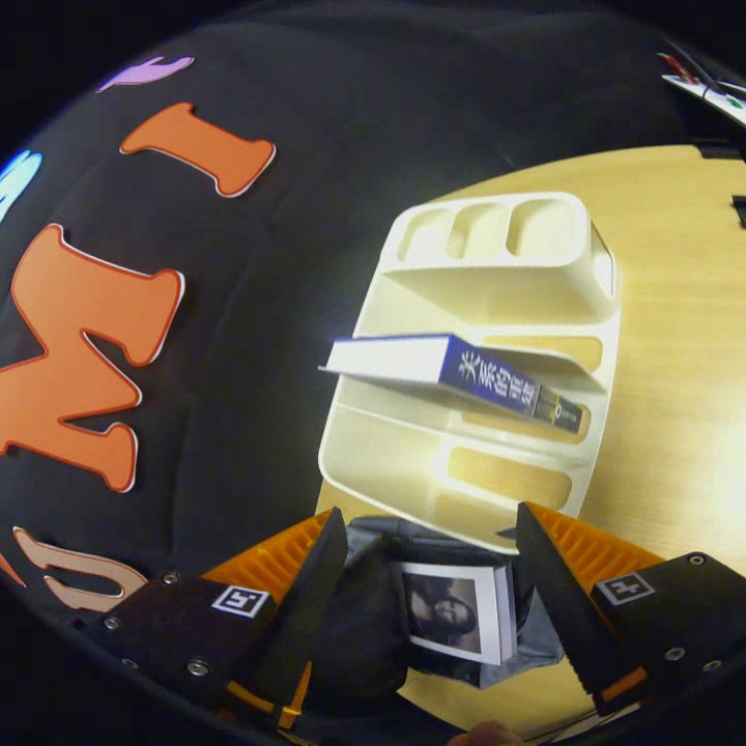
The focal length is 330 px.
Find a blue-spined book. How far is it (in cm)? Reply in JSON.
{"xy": [465, 374], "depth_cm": 19.5}
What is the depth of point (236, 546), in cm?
49.6
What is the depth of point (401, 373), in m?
0.204
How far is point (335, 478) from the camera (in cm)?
32.8
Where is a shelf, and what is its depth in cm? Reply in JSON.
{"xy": [476, 435], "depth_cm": 41.6}
